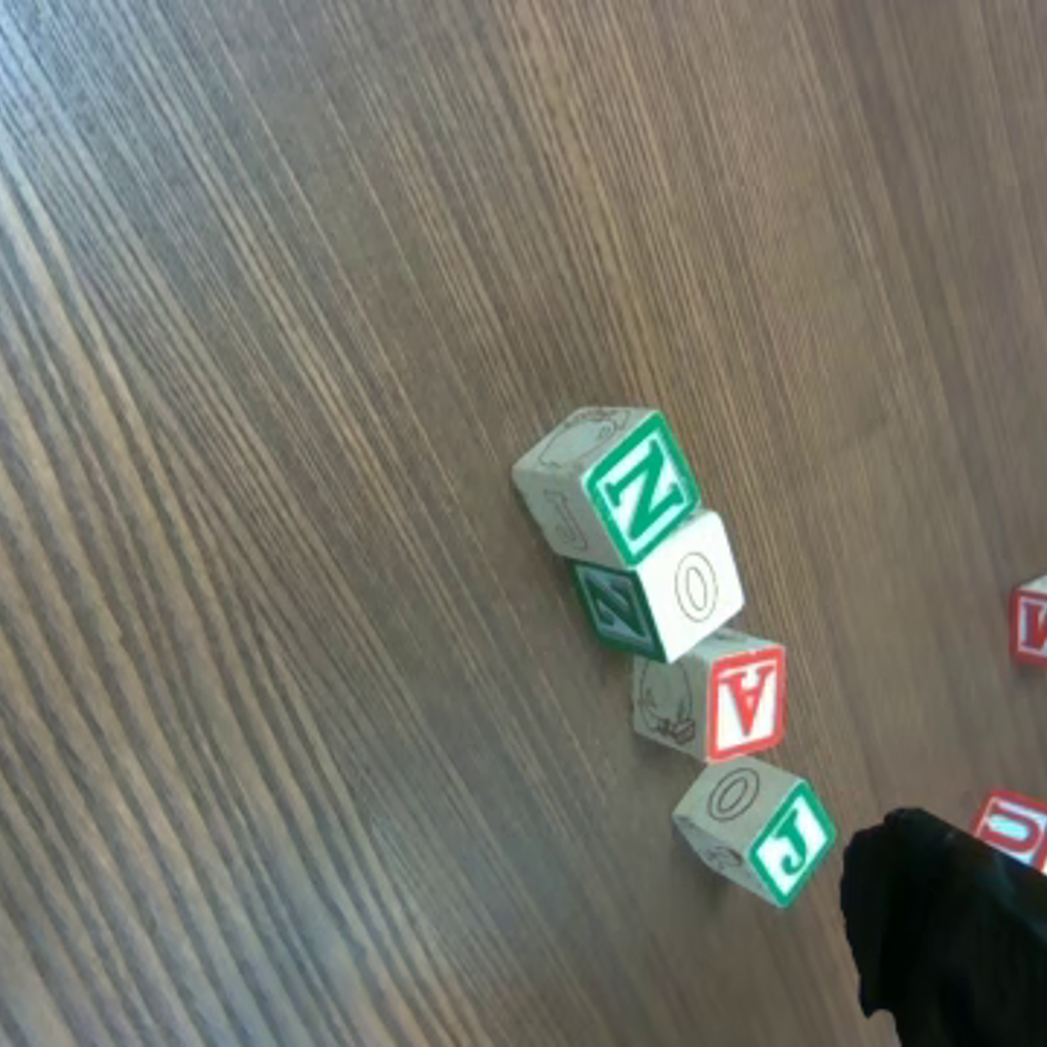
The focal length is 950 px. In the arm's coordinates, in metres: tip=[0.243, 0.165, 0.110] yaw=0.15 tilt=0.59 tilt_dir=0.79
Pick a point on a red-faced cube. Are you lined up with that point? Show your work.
Red-faced cube: at (711, 696)
Spot straight below the gripper: (140, 617)
Gap right in the picture ≈ 0.142 m
Gap up in the picture ≈ -0.030 m
Picture right, in the arm's axes = (cos(yaw), sin(yaw)) = (cos(0.15), sin(0.15)) = (0.989, 0.149)
Picture up, in the arm's axes = (-sin(yaw), cos(yaw)) = (-0.149, 0.989)
Move = gap right × picture right + gap up × picture up = 0.142 × (0.989, 0.149) + (-0.030) × (-0.149, 0.989) = (0.145, -0.009) m
Goal = tip + move = (0.243, 0.165) + (0.145, -0.009) = (0.388, 0.156) m
Distance to move = √(0.145² + (-0.009)²) = 0.145 m
Lined up (within 0.02 m)? 0.145 ≥ 0.02, so no
